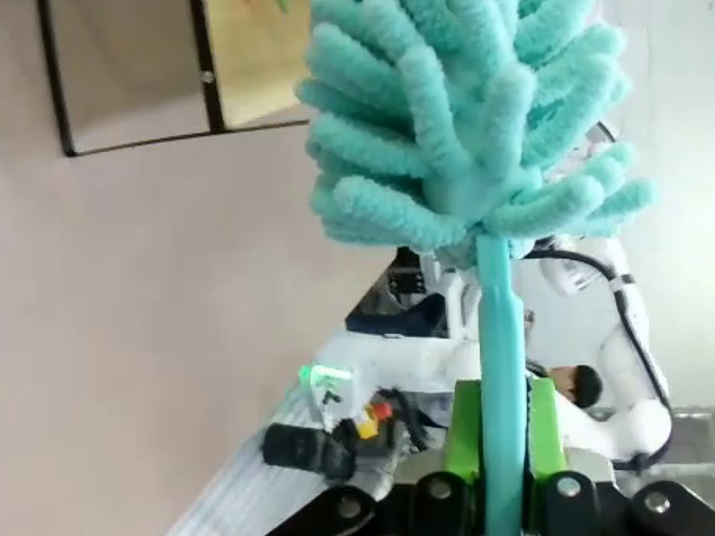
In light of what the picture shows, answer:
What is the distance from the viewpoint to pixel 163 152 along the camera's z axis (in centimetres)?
53.0

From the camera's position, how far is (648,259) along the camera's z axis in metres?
3.462

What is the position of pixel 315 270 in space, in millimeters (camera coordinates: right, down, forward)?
(-63, 4, 859)

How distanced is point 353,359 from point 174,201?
64.6 centimetres

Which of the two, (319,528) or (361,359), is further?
(361,359)

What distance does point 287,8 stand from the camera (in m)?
0.419

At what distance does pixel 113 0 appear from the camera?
0.443 metres

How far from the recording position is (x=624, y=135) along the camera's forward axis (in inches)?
129.04

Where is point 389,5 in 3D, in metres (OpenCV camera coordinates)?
(0.007, -0.059, 0.119)

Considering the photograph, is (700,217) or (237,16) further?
(700,217)

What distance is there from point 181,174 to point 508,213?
488 millimetres

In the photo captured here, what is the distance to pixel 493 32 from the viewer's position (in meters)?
0.113

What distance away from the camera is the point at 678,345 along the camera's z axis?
11.680 ft

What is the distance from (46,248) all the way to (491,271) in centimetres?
38.8

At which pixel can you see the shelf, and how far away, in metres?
(243,2), 0.362 metres

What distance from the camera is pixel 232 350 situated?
25.73 inches

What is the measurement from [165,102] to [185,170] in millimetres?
74

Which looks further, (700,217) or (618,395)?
(700,217)
